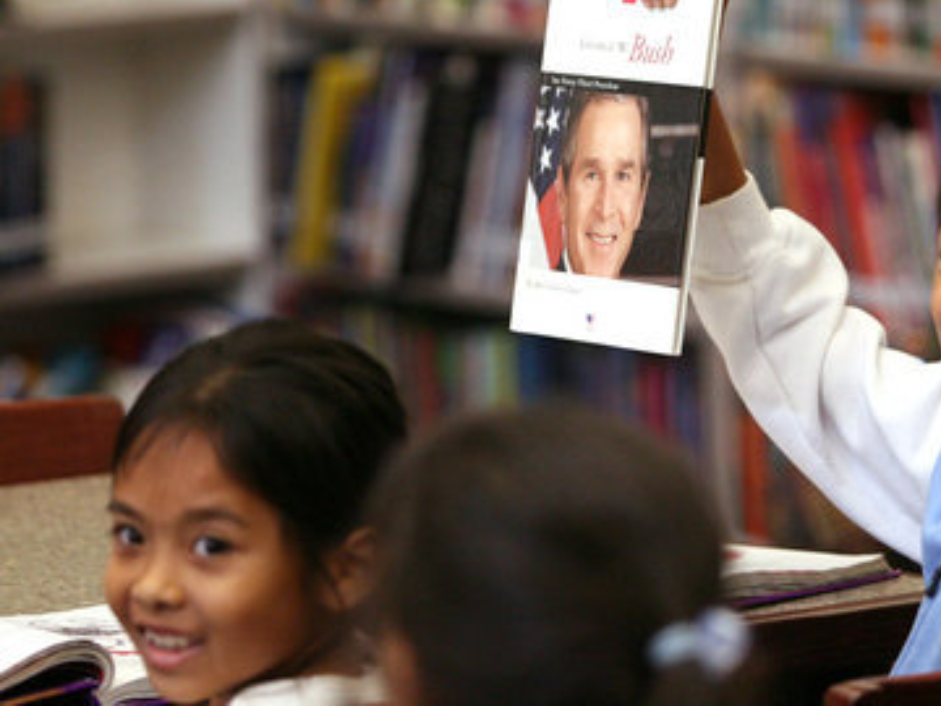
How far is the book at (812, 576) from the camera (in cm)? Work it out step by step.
Endpoints: (725, 576), (897, 576)
True span ≈ 10.4 cm
Span in pixels = 897 − 725 = 172 px
Focal length ≈ 5050 px
Distance = focal length × true span / span in pixels = 5050 × 10.4 / 172 = 305.3 cm
